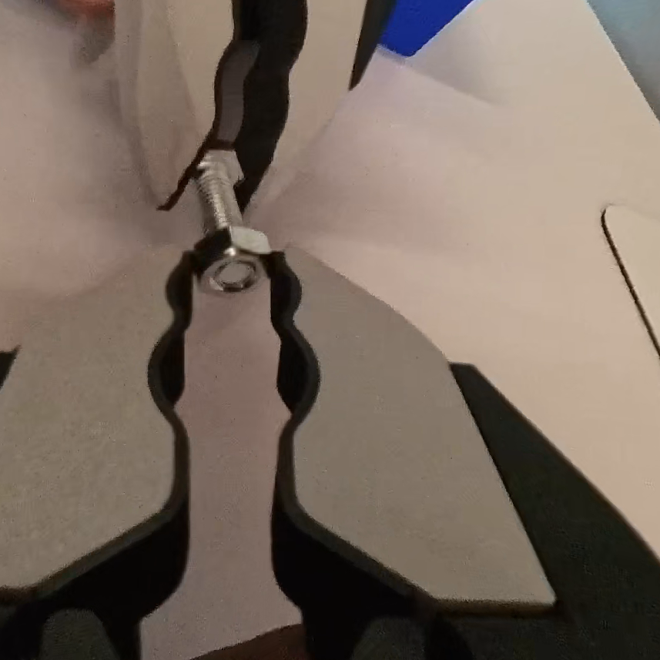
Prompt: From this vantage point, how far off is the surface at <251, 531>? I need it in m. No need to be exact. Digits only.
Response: 0.18

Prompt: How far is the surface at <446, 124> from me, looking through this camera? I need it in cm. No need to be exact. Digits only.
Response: 37

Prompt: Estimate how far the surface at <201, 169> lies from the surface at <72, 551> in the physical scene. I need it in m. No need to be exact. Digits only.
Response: 0.10

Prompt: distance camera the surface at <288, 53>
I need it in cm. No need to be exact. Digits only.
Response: 16

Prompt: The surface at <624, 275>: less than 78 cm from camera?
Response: yes

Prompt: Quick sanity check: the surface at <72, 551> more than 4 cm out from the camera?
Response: yes

